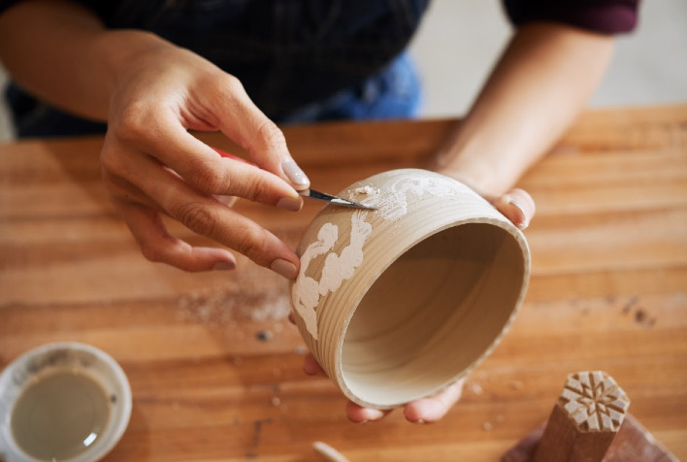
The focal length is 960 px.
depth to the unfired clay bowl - 0.52 m.
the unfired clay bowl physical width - 0.12 m.
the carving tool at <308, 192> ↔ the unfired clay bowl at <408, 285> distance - 0.09 m.
